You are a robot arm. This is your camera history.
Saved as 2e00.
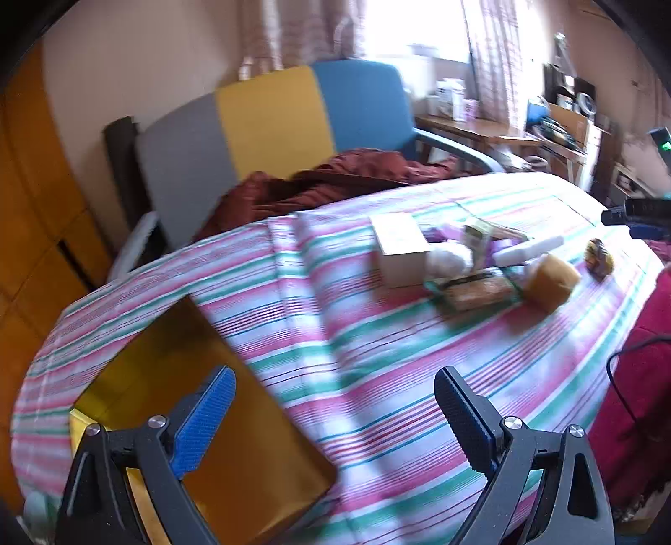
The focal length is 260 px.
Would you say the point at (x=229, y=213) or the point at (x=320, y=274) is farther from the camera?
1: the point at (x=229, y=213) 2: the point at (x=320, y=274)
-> 1
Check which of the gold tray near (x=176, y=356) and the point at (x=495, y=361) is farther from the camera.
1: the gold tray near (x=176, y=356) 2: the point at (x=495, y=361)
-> 1
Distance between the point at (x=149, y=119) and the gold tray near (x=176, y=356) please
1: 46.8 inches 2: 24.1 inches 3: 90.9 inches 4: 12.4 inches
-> 1
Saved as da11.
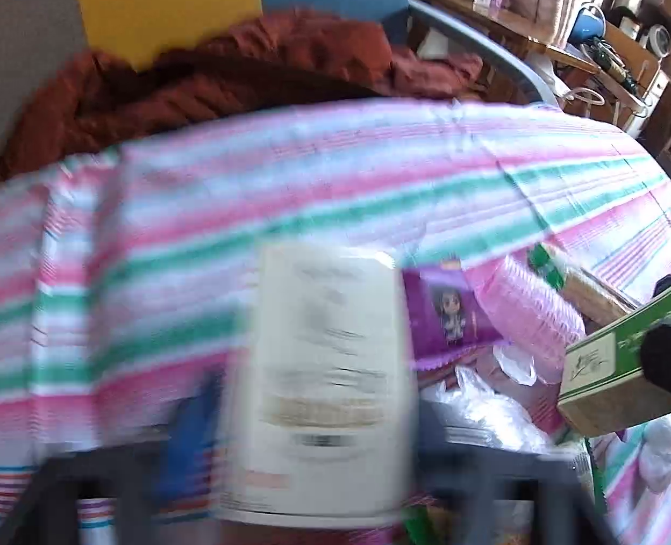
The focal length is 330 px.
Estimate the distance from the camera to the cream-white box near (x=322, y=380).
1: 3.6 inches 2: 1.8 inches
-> 1
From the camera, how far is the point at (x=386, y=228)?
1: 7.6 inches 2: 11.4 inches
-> 1
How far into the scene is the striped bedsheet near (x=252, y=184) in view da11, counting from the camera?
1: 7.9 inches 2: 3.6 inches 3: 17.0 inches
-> 1
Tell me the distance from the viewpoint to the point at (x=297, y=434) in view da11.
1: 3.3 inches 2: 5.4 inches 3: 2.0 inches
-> 1
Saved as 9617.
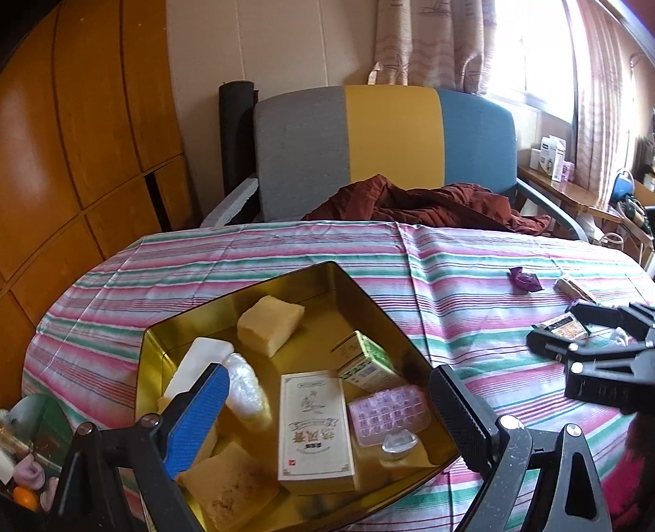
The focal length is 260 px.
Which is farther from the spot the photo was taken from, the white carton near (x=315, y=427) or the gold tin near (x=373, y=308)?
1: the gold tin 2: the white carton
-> 1
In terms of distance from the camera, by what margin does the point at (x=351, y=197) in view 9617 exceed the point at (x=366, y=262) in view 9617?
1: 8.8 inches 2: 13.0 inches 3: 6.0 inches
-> 1
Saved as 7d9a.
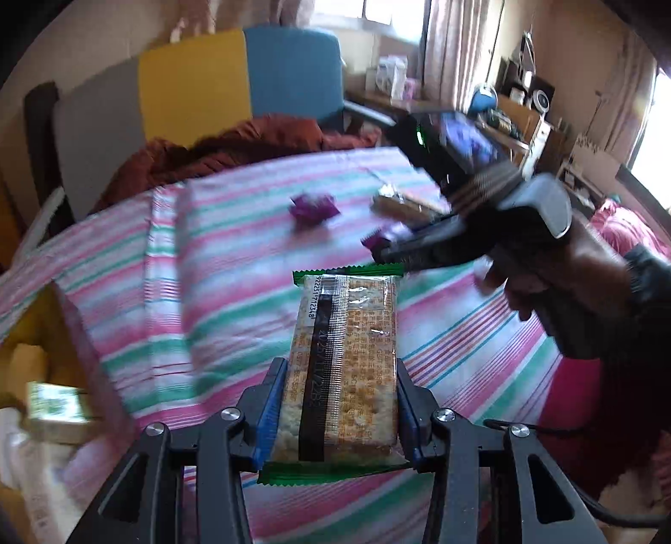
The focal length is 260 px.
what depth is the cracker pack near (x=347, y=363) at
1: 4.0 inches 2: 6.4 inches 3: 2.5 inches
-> 1
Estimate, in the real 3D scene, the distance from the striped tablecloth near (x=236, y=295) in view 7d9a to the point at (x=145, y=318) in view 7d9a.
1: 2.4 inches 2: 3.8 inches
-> 2
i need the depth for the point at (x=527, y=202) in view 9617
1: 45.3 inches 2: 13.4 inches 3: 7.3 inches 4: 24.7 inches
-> 1
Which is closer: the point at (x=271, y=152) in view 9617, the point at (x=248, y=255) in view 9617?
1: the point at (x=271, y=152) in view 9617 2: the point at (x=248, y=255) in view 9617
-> 2
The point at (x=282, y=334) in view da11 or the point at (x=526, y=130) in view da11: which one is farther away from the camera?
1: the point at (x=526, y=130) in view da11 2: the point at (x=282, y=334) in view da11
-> 1
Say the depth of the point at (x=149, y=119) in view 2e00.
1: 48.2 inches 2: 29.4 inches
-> 2
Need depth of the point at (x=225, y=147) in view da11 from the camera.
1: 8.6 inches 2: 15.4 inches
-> 1
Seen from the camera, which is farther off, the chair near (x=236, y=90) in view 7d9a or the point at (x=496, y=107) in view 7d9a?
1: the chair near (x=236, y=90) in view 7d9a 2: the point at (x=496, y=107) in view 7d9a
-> 2
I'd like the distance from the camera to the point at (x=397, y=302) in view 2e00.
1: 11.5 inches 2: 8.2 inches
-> 1
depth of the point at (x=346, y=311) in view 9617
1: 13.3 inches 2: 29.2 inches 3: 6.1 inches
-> 1
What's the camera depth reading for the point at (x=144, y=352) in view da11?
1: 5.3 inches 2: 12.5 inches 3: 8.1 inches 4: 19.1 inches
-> 1
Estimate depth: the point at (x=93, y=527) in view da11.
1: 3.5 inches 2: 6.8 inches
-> 1
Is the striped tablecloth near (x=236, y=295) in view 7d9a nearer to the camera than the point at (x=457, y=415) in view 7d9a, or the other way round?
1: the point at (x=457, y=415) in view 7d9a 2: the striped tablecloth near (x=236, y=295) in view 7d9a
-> 1
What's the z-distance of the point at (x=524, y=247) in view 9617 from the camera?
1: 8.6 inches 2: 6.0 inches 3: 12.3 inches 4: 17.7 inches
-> 4
